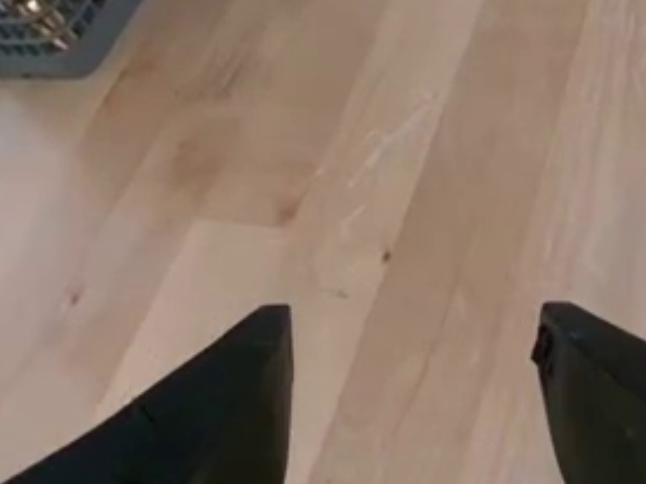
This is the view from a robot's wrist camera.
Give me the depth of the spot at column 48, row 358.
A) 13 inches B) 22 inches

A

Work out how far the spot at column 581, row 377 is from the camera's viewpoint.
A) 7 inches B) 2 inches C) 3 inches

C

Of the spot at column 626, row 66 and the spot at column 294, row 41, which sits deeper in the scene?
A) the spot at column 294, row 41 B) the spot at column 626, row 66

A

